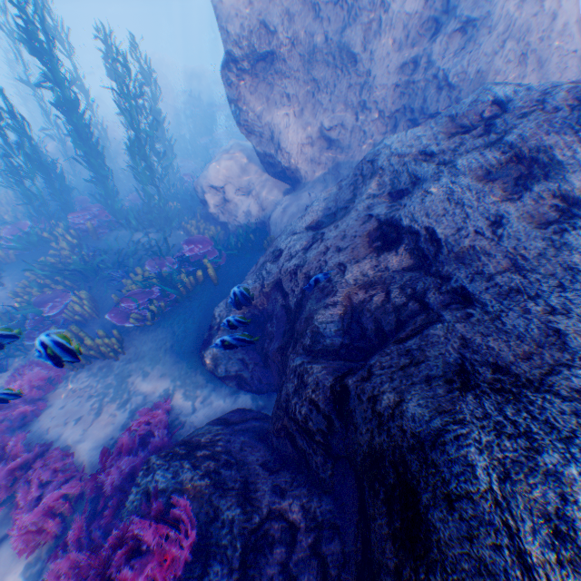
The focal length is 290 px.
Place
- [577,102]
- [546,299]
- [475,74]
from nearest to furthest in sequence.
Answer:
[546,299], [577,102], [475,74]

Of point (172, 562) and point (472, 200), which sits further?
point (472, 200)

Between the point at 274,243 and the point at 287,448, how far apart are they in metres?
4.38

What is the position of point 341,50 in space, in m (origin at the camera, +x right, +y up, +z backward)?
(1.40, 6.56, -7.94)

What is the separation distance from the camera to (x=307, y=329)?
4.55 metres

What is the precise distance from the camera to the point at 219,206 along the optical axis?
10.2 meters

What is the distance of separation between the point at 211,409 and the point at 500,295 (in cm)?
501

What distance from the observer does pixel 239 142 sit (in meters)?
10.9

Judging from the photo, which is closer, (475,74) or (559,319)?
(559,319)

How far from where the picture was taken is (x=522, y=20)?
20.7 ft

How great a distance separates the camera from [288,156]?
8.94 m

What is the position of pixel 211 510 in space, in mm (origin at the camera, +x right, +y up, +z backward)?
(-957, -2652, -3500)

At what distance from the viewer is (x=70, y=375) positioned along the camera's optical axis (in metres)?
7.08

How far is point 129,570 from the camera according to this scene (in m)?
2.96

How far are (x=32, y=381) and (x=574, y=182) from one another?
412 inches

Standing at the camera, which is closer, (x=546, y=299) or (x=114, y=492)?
(x=546, y=299)

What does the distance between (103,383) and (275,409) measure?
451 cm

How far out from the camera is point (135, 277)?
26.7ft

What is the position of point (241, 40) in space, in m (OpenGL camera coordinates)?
(-1.33, 6.75, -7.84)

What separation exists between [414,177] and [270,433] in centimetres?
481

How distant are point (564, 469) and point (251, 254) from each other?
8.19 m

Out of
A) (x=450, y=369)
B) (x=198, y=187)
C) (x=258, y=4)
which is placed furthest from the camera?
(x=198, y=187)

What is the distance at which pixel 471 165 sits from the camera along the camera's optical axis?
14.3 ft
